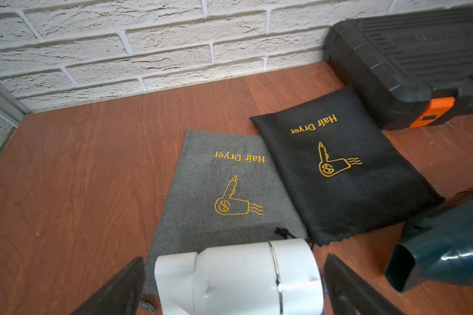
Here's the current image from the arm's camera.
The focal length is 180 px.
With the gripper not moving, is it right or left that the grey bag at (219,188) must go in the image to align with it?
right
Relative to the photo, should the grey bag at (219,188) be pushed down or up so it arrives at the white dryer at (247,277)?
down
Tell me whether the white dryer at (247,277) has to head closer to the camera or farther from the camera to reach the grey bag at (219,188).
farther
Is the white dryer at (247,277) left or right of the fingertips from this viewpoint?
right
